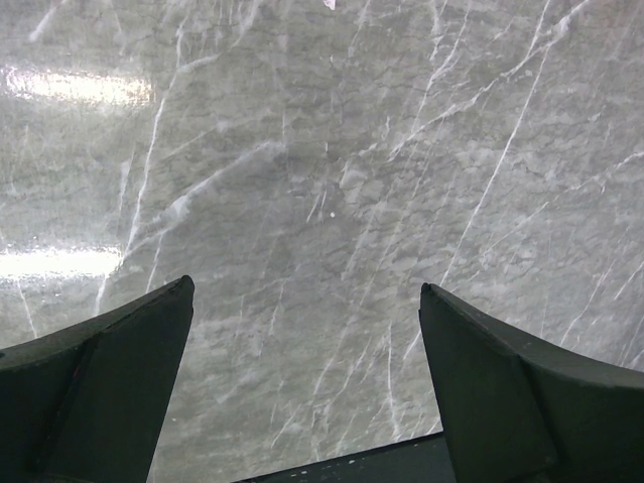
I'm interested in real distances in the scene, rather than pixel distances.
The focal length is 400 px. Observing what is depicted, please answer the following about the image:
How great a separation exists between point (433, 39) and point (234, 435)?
38.5 cm

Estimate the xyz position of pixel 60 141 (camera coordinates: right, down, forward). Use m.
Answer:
(-0.169, -0.065, 0.252)

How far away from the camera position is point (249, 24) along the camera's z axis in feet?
0.899

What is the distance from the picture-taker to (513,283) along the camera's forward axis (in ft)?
1.409

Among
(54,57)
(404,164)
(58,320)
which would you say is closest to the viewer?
(54,57)

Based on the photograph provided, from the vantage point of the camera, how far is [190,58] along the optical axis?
0.875ft

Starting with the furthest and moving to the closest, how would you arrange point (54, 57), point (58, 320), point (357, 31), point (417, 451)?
point (417, 451) > point (357, 31) > point (58, 320) > point (54, 57)

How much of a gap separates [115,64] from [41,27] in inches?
1.63

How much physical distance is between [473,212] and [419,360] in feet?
0.529

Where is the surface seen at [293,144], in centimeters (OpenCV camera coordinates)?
(-2.2, -7.5, 30.6)

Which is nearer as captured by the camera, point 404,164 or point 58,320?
point 58,320

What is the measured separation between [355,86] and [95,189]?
0.675 ft

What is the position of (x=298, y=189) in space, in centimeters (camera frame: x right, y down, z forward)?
(-1.9, -4.2, 31.7)

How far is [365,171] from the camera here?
1.094 feet

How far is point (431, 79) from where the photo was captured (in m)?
0.334

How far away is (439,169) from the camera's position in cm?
35.9

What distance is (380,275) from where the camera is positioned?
1.199ft

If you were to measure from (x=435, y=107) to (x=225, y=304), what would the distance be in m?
0.245

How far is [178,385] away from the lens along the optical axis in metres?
0.324

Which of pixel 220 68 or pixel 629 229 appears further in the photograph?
pixel 629 229

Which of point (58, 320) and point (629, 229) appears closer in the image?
point (58, 320)

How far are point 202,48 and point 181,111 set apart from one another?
4.4 centimetres

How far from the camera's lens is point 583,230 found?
448 millimetres
